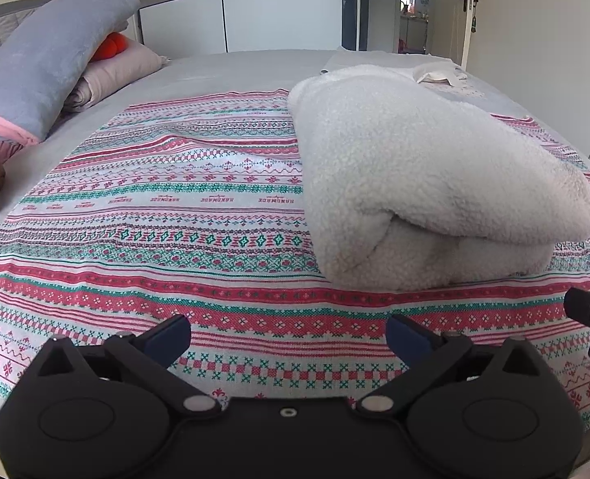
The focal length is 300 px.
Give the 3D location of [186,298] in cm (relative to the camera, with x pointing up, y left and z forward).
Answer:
(-4.9, 9.1, 24.0)

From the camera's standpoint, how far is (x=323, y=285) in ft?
0.807

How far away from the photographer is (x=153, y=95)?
0.791 meters

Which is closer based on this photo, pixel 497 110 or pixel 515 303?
pixel 515 303

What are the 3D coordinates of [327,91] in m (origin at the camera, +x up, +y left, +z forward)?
(0.169, -0.038, 0.315)

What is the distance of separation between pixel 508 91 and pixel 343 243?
2017 mm

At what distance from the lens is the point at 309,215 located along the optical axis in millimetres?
213

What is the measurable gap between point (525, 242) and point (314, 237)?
176mm

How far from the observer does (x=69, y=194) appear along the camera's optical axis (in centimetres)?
38.1

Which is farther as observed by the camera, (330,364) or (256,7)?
(256,7)

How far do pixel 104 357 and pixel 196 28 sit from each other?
249.7 cm

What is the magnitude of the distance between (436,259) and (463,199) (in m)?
0.061

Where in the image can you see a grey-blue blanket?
(45, 64)

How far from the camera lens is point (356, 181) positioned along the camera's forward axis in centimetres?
19.0

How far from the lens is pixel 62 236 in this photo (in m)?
0.308

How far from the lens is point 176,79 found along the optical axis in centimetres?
93.9

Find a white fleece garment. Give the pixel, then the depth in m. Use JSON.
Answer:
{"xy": [424, 173], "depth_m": 0.185}

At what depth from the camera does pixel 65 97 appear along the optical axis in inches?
27.06
